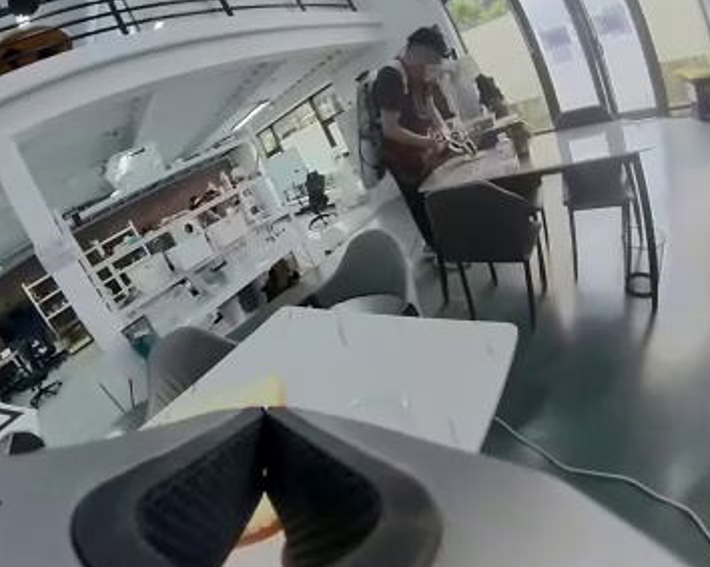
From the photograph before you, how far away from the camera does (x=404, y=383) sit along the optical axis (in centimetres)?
55.2

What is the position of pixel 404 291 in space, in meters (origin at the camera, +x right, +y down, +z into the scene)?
(0.176, 0.029, 1.126)

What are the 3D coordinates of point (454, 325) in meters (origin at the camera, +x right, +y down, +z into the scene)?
(0.201, 0.084, 0.635)

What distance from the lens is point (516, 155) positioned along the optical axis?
4.423 ft

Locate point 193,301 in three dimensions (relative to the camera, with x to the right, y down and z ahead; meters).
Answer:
(-1.461, 0.185, 2.524)

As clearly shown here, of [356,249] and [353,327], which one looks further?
[356,249]

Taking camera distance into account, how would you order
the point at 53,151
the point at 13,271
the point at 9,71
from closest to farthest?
the point at 9,71 < the point at 53,151 < the point at 13,271

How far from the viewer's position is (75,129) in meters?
1.914

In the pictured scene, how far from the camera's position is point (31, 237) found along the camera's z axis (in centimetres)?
127.4

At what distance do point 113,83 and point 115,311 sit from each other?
183.7 centimetres

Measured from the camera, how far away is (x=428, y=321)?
67.4 cm

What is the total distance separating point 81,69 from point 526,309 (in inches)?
130.67

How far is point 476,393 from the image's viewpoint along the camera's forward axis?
0.482 metres

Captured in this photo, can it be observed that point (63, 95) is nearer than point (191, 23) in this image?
Yes

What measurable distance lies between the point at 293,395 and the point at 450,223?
98.5 centimetres

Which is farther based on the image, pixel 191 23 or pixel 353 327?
pixel 191 23

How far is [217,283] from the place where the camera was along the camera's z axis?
8.540 feet

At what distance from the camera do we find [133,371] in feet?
5.989

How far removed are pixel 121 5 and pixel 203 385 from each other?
345.6 centimetres

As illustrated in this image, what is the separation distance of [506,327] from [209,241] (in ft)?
7.672

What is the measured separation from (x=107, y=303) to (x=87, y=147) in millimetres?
2231

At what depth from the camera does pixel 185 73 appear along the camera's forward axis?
198.2 centimetres

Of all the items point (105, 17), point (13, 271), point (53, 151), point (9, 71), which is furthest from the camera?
point (13, 271)
